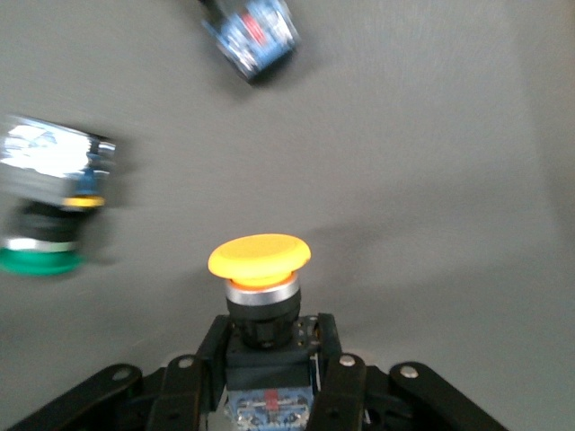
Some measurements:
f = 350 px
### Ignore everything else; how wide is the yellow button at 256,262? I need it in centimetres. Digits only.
3.8

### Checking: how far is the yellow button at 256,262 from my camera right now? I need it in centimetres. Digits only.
12.7

